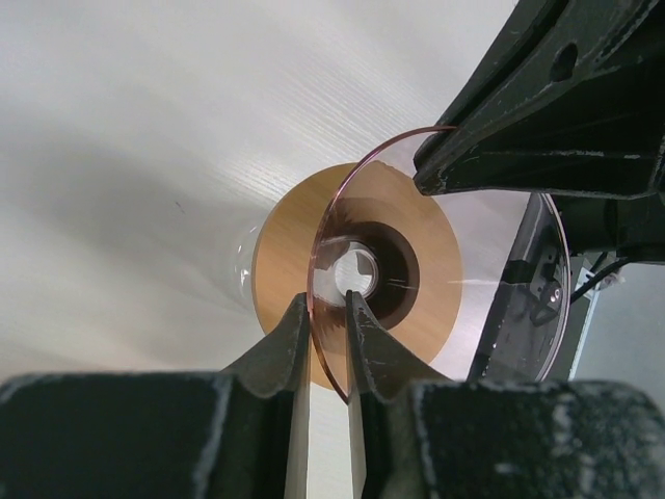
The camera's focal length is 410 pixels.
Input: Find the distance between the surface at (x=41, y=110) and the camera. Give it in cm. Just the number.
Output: 28
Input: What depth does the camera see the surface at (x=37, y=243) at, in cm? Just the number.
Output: 27
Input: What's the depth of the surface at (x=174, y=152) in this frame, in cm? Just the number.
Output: 31
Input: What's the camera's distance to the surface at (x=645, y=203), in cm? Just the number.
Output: 35
